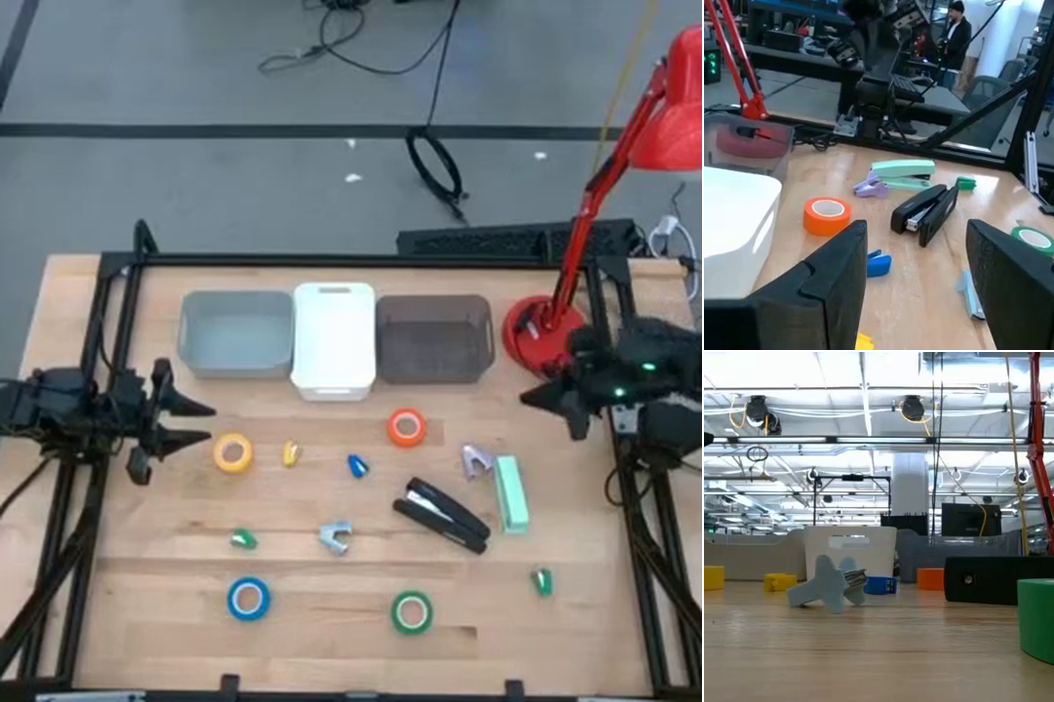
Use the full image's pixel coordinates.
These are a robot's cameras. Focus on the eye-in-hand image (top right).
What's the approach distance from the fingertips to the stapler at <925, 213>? Roughly 31.9 cm
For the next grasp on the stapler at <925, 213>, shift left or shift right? Right
